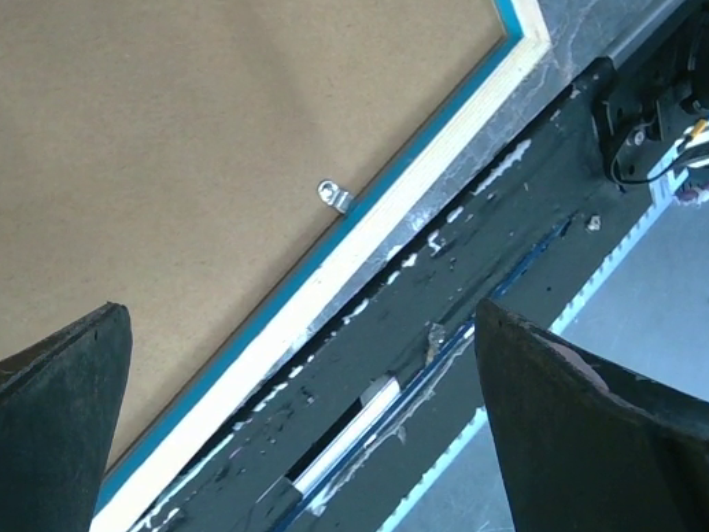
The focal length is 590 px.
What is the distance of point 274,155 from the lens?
221mm

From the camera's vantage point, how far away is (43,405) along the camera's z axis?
0.096 meters

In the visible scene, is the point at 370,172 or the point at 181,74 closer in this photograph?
the point at 181,74

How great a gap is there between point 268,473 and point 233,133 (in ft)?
0.486

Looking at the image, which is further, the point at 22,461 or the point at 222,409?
the point at 222,409

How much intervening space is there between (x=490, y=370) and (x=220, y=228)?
0.117 m

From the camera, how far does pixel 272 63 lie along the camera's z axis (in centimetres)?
21.0

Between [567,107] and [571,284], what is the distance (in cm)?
10.6

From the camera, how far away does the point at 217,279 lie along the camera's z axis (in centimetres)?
22.0

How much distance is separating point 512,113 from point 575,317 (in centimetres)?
14.8

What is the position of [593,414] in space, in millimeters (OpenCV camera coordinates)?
(35, 22, 91)

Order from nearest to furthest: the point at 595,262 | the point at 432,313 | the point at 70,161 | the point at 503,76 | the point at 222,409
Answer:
1. the point at 70,161
2. the point at 222,409
3. the point at 503,76
4. the point at 432,313
5. the point at 595,262

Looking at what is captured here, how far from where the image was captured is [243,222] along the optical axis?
0.220m

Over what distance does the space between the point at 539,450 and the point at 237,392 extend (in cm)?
15.1

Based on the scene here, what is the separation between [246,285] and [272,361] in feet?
0.116

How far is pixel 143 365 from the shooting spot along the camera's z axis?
0.690ft

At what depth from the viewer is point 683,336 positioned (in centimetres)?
49.3

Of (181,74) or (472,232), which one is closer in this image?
(181,74)

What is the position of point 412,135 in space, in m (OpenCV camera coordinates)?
(0.025, -0.058, 0.262)

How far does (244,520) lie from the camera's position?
0.259 meters

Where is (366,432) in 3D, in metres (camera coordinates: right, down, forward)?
(0.005, 0.081, 0.293)

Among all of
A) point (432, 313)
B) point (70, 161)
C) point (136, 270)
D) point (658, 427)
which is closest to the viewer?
point (658, 427)

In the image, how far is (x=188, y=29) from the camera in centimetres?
18.9
